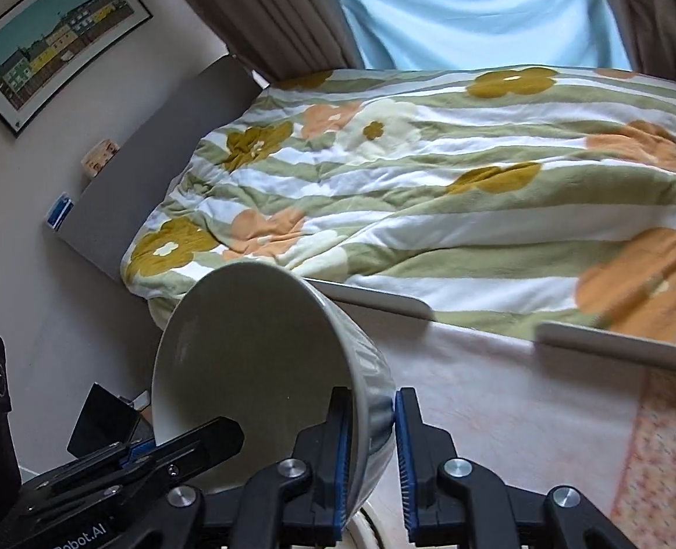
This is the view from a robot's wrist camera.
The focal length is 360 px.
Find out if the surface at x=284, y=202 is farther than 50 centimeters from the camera Yes
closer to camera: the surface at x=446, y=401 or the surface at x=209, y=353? surface at x=209, y=353
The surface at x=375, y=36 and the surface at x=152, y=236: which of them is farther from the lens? surface at x=375, y=36
